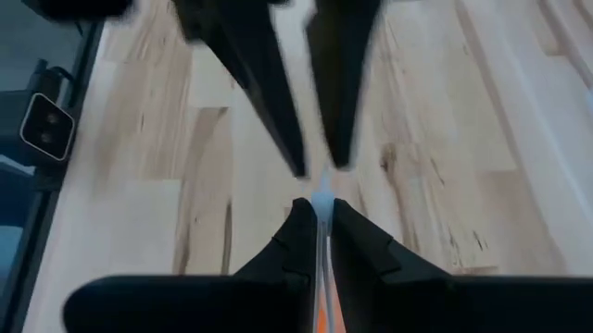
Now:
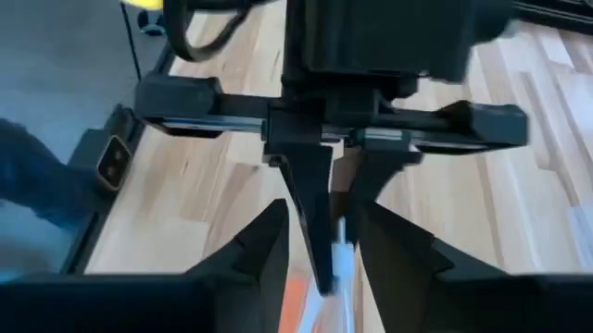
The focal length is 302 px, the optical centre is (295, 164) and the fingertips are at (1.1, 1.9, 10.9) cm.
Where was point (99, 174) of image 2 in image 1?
[28, 141]
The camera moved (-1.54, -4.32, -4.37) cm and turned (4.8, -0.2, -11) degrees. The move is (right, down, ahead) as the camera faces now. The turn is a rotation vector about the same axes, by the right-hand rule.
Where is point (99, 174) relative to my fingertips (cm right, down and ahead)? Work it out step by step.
Same point in image 1: (28, 141)
Lens distortion: small
With the camera's turn undone = (28, 141) rotated by (-4.8, 0.2, 11) degrees = (39, 116)
Parallax in x = 39 − 99 = -60 px
Pixels from centre = 39 − 295 = -256 px
Depth = (focal length × move right − pixels from centre × move ahead) ÷ parallax = (302 × (-1.54) − (-256) × (-4.37)) ÷ (-60) = (-465.08 − 1118.72) ÷ (-60) = -1583.8 ÷ (-60) = 26.4 cm
Right of the camera = (x − centre x) × depth ÷ focal length = (99 − 295) × 26.4 ÷ 302 = -17.1 cm
Down from the camera = (y − centre y) × depth ÷ focal length = (174 − 164) × 26.4 ÷ 302 = 0.9 cm
From the fingertips = (right, down, depth) − fingertips = (-17.1, 0.9, 26.4) − (1.1, 1.9, 10.9) = (-18.2, -1.0, 15.5) cm
Would the fingertips close on that exact spot? no
